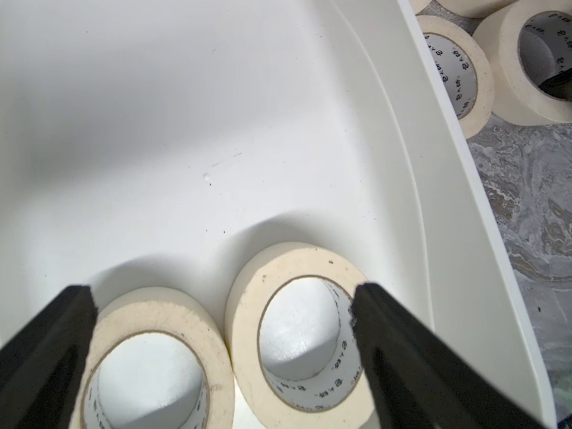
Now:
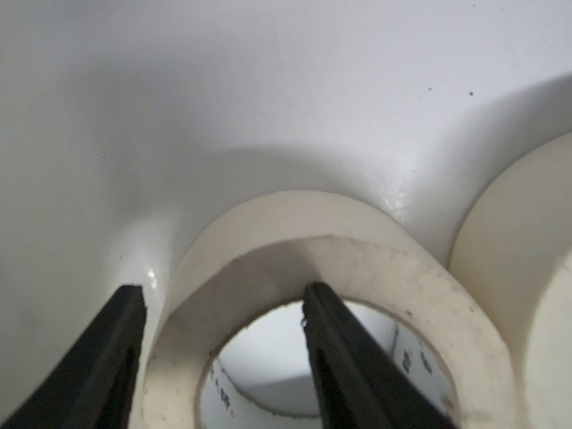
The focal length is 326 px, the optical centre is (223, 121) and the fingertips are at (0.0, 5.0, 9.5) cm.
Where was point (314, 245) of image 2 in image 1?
[141, 305]
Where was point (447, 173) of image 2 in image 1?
[218, 270]
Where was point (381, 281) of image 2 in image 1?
[170, 319]
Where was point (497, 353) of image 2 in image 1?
[221, 350]
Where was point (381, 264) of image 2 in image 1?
[169, 311]
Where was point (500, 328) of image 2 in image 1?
[224, 338]
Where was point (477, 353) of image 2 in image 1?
[213, 351]
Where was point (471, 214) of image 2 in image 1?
[231, 289]
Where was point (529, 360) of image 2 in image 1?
[233, 351]
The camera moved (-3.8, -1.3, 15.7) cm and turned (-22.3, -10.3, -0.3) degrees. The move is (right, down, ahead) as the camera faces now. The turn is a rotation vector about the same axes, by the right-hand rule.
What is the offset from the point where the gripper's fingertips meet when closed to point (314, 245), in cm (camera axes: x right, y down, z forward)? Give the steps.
Same point in image 1: (141, 305)
Lens distortion: small
Corrected for the turn = (141, 305) rotated by (22.3, 10.3, 0.3) degrees = (207, 159)
Disparity in x = 207 - 314 = -107 px
Pixels from centre = 207 - 223 = -16 px
Depth = (focal length · move right - pixels from centre · move ahead) / disparity = (326 · (-3.8) - (-16) · 15.7) / (-107) = (-1238.8 - (-251.2)) / (-107) = -987.6 / (-107) = 9.2 cm
Right of the camera ≈ 2.6 cm
Down from the camera ≈ 3.3 cm
From the fingertips = (right, down, depth) - fingertips = (2.6, 3.3, 9.2) - (0.0, 5.0, 9.5) = (2.6, -1.7, -0.3) cm
If I closed now, would that point be between the fingertips? maybe
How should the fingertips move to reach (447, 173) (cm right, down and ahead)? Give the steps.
Same point in image 1: (218, 270)
Lens distortion: small
Corrected for the turn = (218, 270) rotated by (22.3, 10.3, 0.3) degrees = (275, 135)
Disparity in x = 275 - 447 = -172 px
Pixels from centre = 275 - 223 = 52 px
Depth = (focal length · move right - pixels from centre · move ahead) / disparity = (326 · (-3.8) - 52 · 15.7) / (-172) = (-1238.8 - 816.4) / (-172) = -2055.2 / (-172) = 11.9 cm
Right of the camera = (x - centre x) · depth / focal length = (447 - 223) · 11.9 / 326 = 8.2 cm
Down from the camera = (y - centre y) · depth / focal length = (173 - 121) · 11.9 / 326 = 1.9 cm
From the fingertips = (right, down, depth) - fingertips = (8.2, 1.9, 11.9) - (0.0, 5.0, 9.5) = (8.2, -3.1, 2.4) cm
If I closed now, would that point be between the fingertips? no
